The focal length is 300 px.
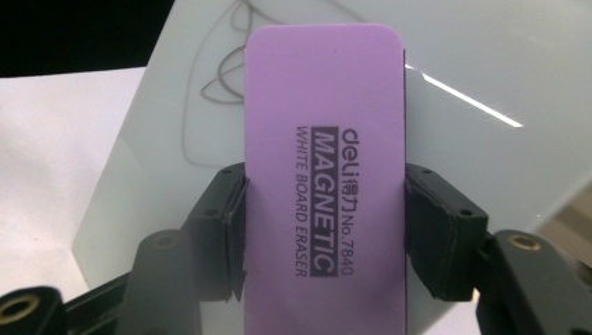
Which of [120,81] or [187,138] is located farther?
[120,81]

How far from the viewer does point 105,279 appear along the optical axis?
8.96 inches

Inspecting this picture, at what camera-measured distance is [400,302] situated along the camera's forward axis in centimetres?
8.8

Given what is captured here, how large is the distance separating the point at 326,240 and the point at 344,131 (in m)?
0.032

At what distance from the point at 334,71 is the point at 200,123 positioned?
10.7 centimetres

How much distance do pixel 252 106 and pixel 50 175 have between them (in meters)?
0.321

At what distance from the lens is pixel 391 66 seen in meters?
0.088

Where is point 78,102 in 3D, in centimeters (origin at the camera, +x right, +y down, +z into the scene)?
(-28.7, -8.6, 39.9)

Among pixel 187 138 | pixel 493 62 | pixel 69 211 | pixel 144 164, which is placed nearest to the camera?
pixel 493 62

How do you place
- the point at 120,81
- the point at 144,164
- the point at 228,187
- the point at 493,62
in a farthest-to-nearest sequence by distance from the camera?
1. the point at 120,81
2. the point at 144,164
3. the point at 493,62
4. the point at 228,187

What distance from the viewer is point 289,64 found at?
9.0 centimetres

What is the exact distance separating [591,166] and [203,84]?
17.1 centimetres

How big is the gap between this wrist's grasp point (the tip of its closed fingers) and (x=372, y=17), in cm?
7.3

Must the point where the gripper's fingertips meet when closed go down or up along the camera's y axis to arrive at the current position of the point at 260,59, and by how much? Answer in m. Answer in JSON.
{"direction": "up", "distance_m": 0.039}

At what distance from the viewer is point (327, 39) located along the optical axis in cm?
8.9

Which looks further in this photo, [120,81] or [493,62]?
[120,81]

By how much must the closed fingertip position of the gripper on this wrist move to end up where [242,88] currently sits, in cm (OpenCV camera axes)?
(-3.6, -4.7, 4.5)

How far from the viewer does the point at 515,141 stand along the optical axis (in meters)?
0.105

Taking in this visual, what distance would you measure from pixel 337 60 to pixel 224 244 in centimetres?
6.0

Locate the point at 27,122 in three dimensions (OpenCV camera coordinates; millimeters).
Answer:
(-310, -52, 348)

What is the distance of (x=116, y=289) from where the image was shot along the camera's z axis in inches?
2.58

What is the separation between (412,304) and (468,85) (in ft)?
0.261

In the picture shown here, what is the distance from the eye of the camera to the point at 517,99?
0.341ft

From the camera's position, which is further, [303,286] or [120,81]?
[120,81]

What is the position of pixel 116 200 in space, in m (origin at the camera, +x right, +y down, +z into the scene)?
(-0.130, 0.024, 0.219)

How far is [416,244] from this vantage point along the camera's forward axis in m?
0.083

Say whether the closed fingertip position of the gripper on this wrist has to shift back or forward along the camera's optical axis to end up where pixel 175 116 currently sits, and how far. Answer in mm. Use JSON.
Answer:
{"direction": "forward", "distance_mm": 71}
